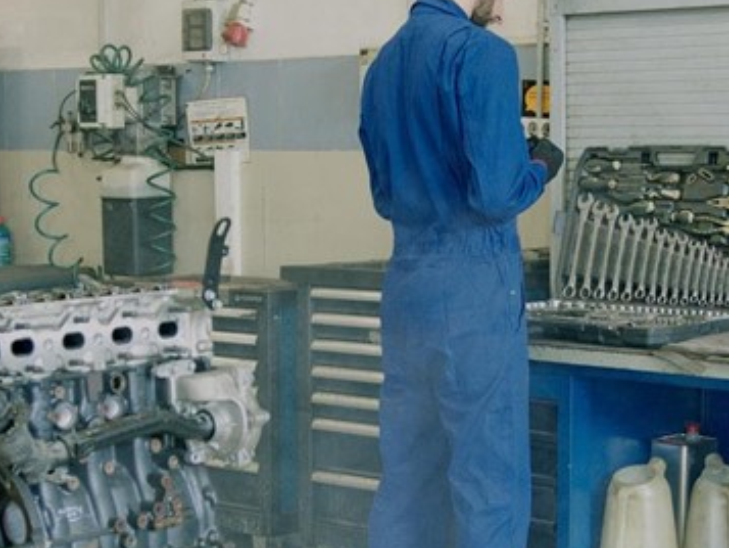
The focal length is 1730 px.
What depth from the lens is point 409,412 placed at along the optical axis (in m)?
3.69

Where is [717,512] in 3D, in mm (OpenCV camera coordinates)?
(780, 525, 3793)

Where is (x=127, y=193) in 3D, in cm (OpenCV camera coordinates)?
(-77, -26, 565)

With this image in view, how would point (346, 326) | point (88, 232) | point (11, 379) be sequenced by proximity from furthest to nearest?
point (88, 232) → point (346, 326) → point (11, 379)

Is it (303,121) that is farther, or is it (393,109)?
(303,121)

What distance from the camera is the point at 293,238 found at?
212 inches

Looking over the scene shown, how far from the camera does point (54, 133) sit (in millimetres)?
6159

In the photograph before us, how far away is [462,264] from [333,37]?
190 centimetres

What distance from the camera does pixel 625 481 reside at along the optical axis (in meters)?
3.77

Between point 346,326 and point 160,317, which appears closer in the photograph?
point 160,317

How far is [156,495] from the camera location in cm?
277

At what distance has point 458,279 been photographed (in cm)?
351

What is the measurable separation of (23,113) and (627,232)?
2891mm

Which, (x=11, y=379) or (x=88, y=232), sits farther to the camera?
(x=88, y=232)

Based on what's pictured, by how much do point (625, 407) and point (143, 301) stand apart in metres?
1.46

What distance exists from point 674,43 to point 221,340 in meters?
1.63

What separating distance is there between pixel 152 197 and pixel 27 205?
0.77 meters

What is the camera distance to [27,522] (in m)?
2.53

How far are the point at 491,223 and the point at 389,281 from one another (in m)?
0.28

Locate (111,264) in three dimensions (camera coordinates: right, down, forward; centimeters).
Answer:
(-84, -3, 573)

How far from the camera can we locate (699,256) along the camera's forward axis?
400cm

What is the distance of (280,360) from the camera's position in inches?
192

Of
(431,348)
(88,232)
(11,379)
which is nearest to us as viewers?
(11,379)
